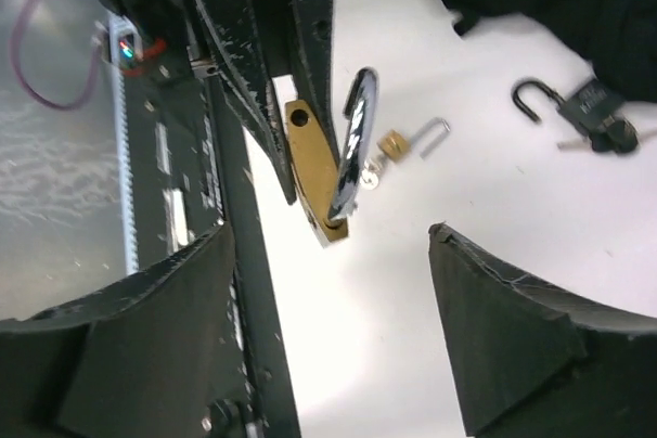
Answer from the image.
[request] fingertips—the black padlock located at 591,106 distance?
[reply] 0.435 meters
